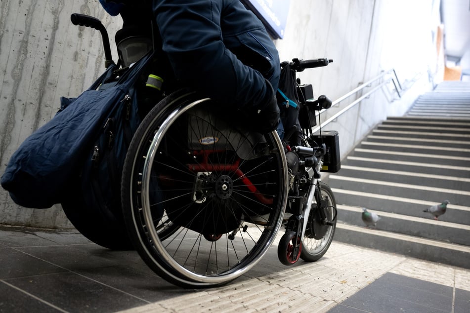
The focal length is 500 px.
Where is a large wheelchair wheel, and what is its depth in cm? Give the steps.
Location: (201, 191)
Endpoints: (185, 92), (216, 285)
Size in the image = √((216 - 185)² + (285 - 92)²) = 195 px
Physical size ≈ 60.0 cm
Depth = focal length × physical size / size in the image = 500 × 60.0 / 195 = 153.8 cm
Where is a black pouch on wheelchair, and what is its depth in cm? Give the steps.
Location: (288, 99)
Endpoints: (285, 62), (290, 137)
Size in the image = √((290 - 285)² + (137 - 62)²) = 75 px
Physical size ≈ 27.6 cm
Depth = focal length × physical size / size in the image = 500 × 27.6 / 75 = 184.0 cm
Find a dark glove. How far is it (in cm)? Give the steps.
Location: (264, 113)
Endpoints: (257, 132), (270, 83)
Size in the image = √((270 - 257)² + (132 - 83)²) = 51 px
Physical size ≈ 15.5 cm
Depth = focal length × physical size / size in the image = 500 × 15.5 / 51 = 152.0 cm
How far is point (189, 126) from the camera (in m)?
1.485
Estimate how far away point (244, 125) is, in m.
1.561
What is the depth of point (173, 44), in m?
1.322
